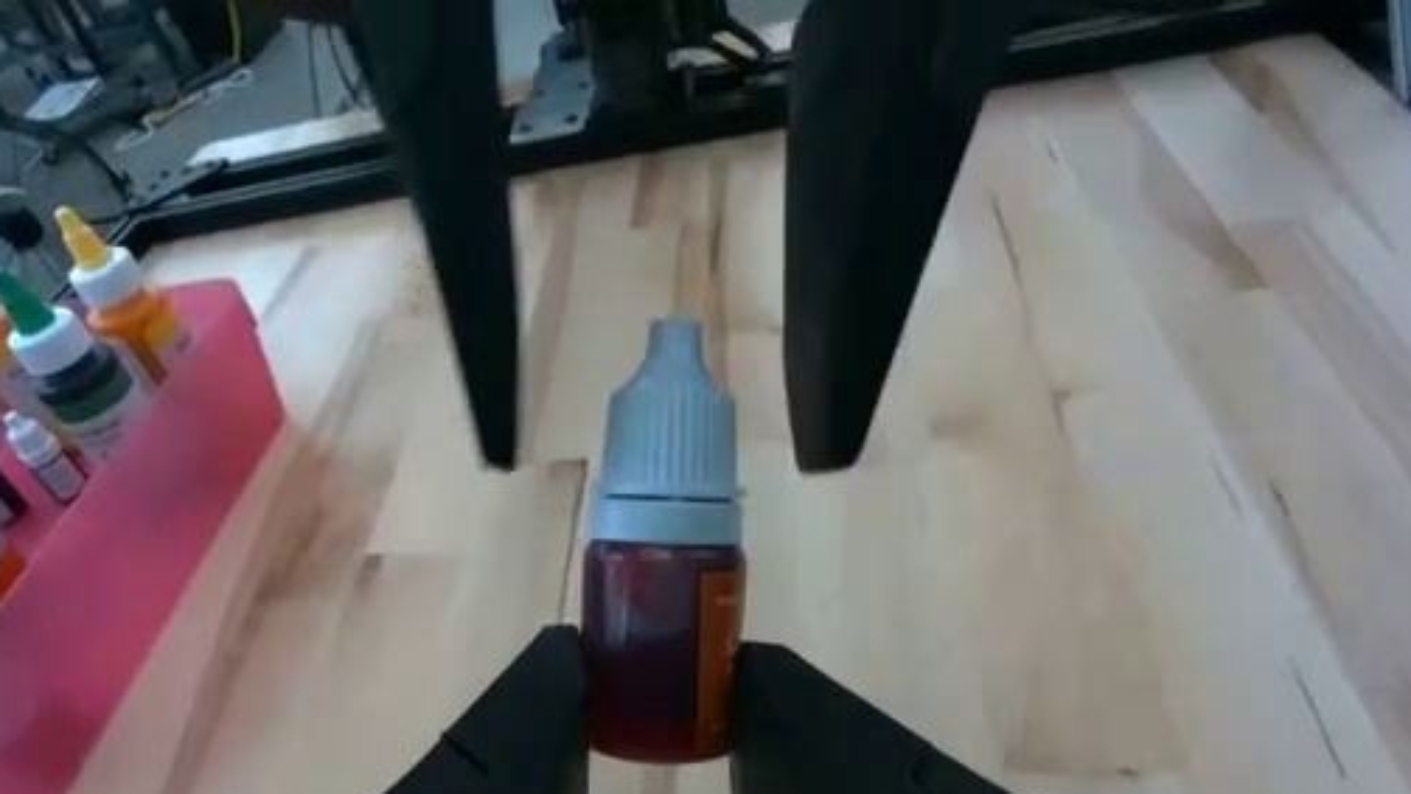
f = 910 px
Q: In the real world, how long is the small red bottle seen at <663, 556> in millimetres? Tell me briefly.
A: Roughly 49 millimeters.
Q: Could a parallel gripper set to 40 millimeters close around the small red bottle seen at <663, 556>?
A: Yes.
